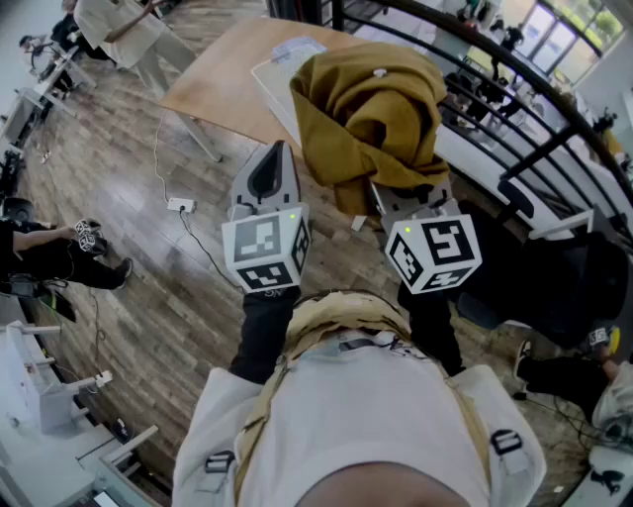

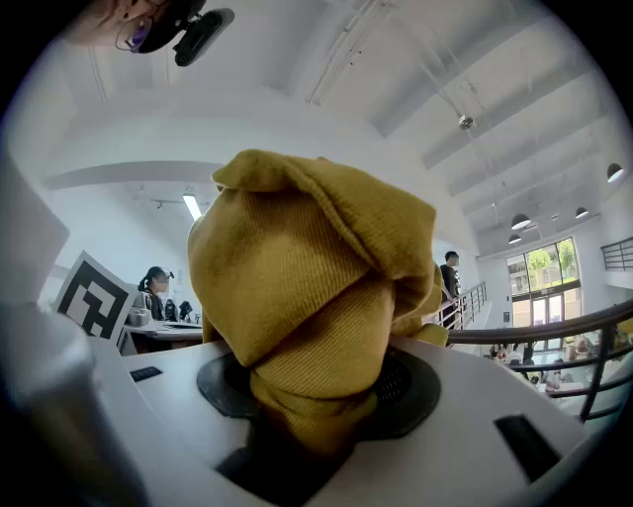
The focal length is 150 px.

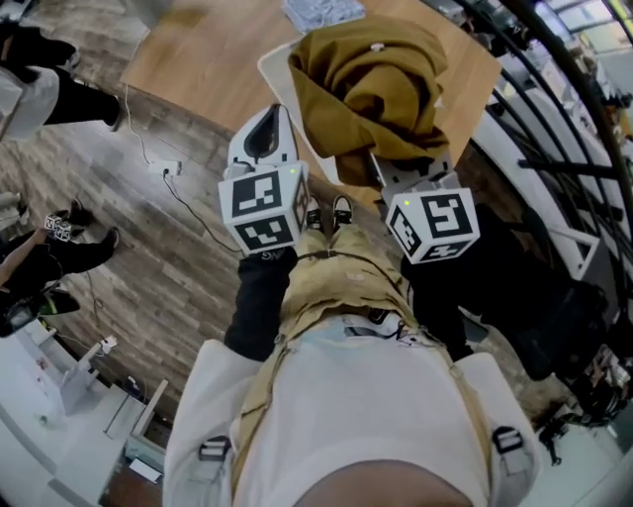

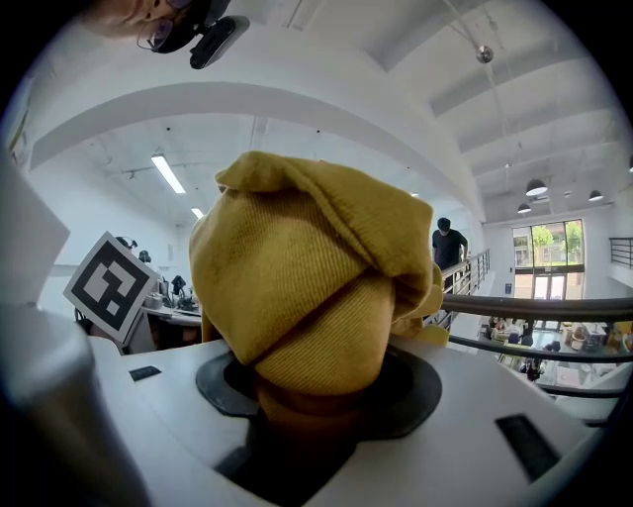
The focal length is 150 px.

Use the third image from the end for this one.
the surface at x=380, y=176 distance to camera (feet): 5
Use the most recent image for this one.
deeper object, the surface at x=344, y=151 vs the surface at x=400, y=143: surface at x=344, y=151
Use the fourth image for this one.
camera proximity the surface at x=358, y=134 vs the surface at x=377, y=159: surface at x=358, y=134
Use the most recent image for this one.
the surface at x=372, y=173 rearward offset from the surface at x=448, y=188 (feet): 7
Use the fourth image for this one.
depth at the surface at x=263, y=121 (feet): 5
